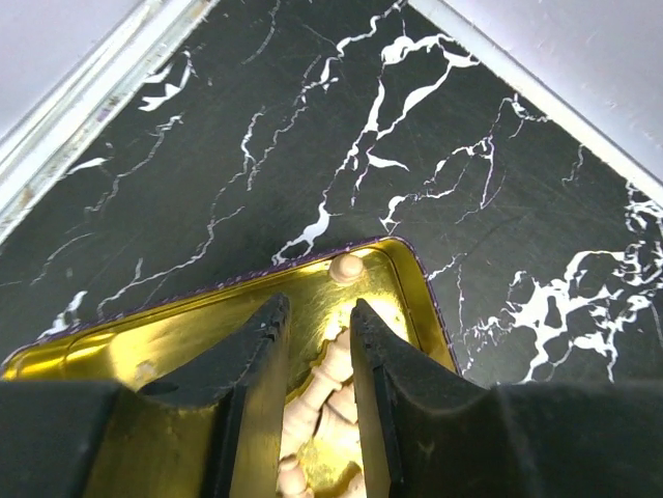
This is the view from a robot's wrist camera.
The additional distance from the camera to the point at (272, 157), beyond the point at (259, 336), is 13.2 cm.
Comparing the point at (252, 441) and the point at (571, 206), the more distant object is the point at (571, 206).
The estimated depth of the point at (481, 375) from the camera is 23.4 cm.
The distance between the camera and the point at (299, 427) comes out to 20.9 cm.
